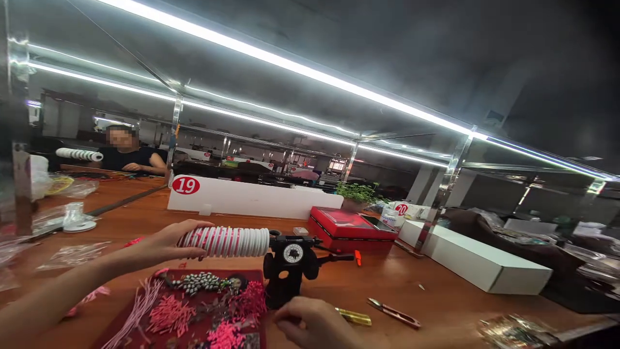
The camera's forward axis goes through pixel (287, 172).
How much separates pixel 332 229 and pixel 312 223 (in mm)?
202

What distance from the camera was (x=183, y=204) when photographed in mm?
667

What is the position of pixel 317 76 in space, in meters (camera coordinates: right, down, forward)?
(0.073, -0.313, 0.378)

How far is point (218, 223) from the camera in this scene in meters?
0.636

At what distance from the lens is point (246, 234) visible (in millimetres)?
310

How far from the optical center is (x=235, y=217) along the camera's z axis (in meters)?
0.724

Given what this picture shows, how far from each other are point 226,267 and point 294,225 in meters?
0.386

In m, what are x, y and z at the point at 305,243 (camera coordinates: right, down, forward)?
(0.043, 0.223, 0.370)

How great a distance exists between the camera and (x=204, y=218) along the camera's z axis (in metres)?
0.668

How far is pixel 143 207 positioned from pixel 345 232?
866 millimetres

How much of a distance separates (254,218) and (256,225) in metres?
0.096

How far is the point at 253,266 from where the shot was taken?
423 mm

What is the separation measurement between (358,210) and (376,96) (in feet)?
2.489

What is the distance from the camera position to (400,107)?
453 millimetres

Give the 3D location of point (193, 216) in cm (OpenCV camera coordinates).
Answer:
(-40.4, 24.6, 66.6)

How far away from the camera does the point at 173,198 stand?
2.165 feet

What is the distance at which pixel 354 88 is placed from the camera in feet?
1.323
